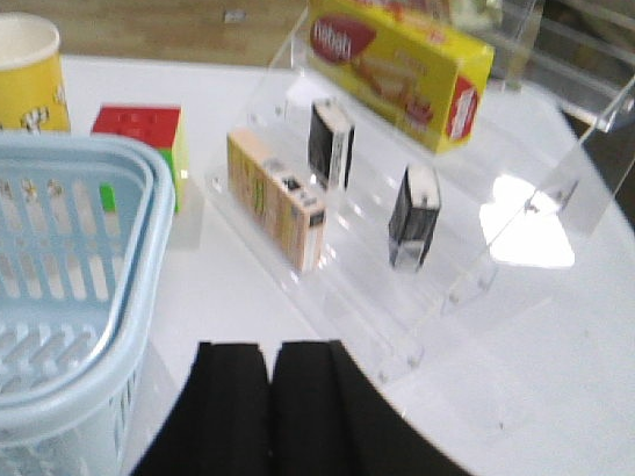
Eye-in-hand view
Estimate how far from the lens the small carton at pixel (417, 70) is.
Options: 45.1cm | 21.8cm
45.1cm
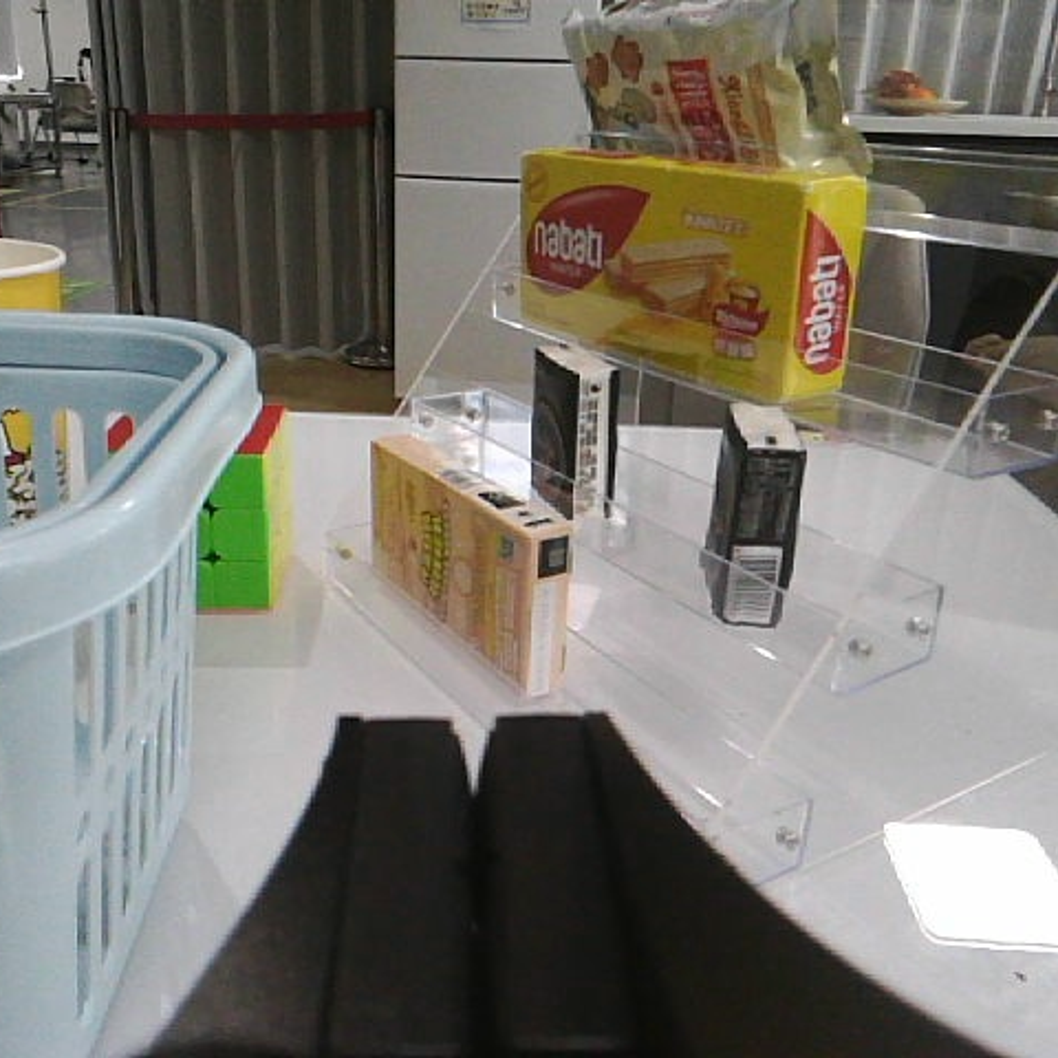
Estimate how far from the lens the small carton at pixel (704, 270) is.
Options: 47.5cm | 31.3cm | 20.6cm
47.5cm
